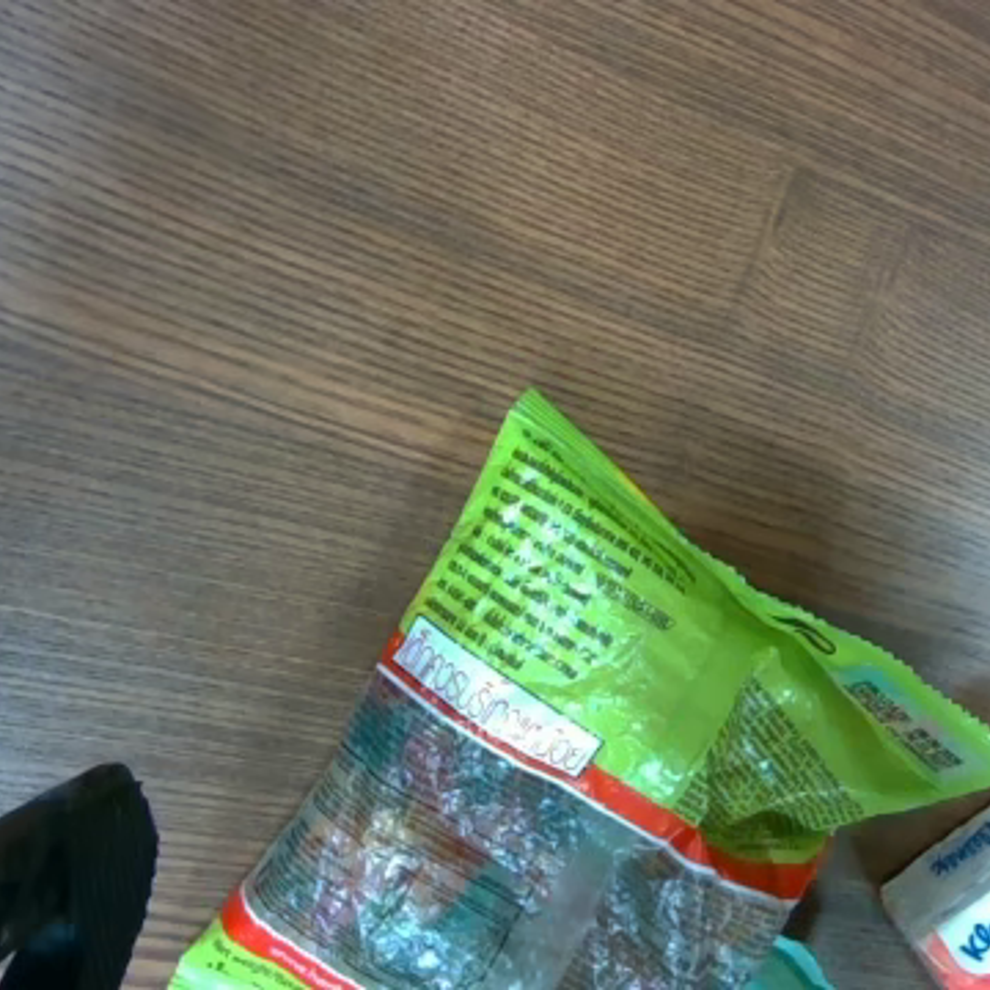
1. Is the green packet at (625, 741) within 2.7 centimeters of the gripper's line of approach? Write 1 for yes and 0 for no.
0
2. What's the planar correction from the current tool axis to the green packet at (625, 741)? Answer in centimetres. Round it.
right by 1 centimeter, down by 6 centimeters
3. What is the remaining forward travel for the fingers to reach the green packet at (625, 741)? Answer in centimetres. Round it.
8 centimeters
